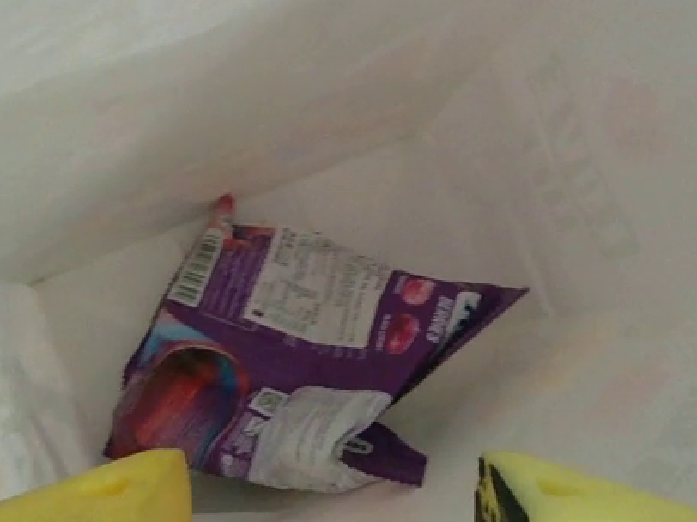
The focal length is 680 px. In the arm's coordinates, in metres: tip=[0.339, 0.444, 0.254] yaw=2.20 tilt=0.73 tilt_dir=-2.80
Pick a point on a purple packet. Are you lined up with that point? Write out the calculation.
Purple packet: pixel (297, 352)
Going straight down, the gripper lands at: (218, 429)
Offset right in the picture: about 0.034 m
Offset up in the picture: about 0.031 m
Picture right, in the arm's axes = (cos(yaw), sin(yaw)) = (cos(2.20), sin(2.20)) = (-0.589, 0.808)
Picture up, in the arm's axes = (-sin(yaw), cos(yaw)) = (-0.808, -0.589)
Move = offset right * picture right + offset up * picture up = 0.034 * (-0.589, 0.808) + 0.031 * (-0.808, -0.589) = (-0.045, 0.009) m
New position = tip + move = (0.339, 0.444) + (-0.045, 0.009) = (0.294, 0.453) m
Length of the move = sqrt((-0.045)^2 + 0.009^2) = 0.046 m
Lined up (within 0.02 m)? 0.046 >= 0.02, so no
